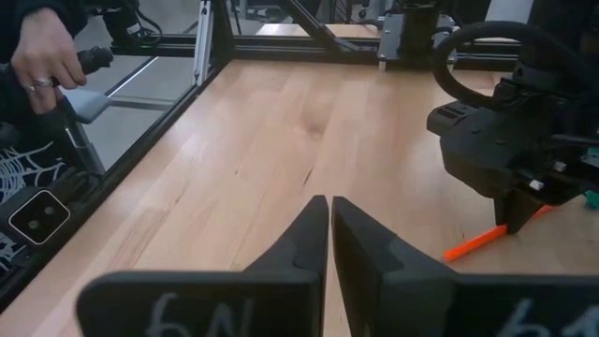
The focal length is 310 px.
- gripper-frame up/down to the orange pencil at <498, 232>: 98 mm down
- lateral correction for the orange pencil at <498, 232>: right
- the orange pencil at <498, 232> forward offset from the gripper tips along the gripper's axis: 146 mm
